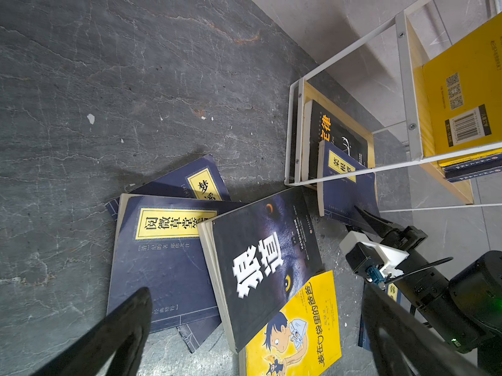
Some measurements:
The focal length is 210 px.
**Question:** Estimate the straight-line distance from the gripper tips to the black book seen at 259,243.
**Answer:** ~196 millimeters

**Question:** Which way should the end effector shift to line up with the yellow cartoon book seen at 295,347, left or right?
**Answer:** right

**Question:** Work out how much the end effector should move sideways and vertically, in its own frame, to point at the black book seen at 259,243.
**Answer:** right 5 millimeters, down 114 millimeters

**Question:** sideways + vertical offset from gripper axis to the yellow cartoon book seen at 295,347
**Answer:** right 59 millimeters, down 270 millimeters

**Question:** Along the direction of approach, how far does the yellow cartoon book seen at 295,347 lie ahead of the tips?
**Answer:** ~119 millimeters

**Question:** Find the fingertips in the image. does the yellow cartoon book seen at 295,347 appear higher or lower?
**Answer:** lower

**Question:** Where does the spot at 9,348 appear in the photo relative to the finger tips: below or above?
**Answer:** below

